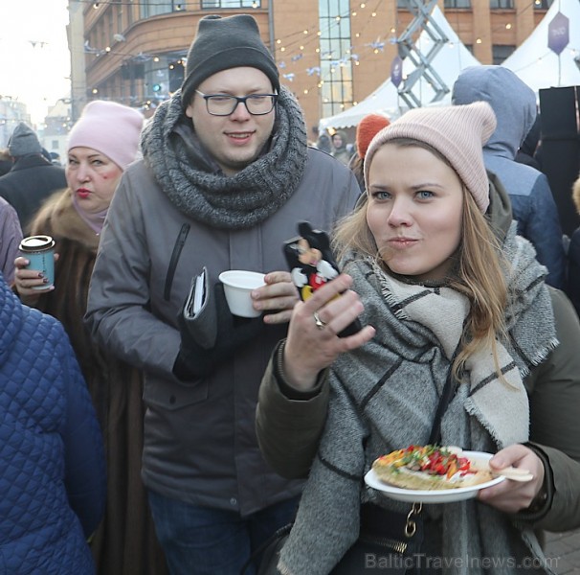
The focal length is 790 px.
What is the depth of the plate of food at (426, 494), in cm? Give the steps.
Opposite edges: (366, 486), (492, 455)
Real span ≈ 25.7 cm
Apparent span = √((492 − 366)² + (486 − 455)²) = 130 px
Depth = focal length × real span ÷ apparent span = 790 × 25.7 ÷ 130 = 156.2 cm
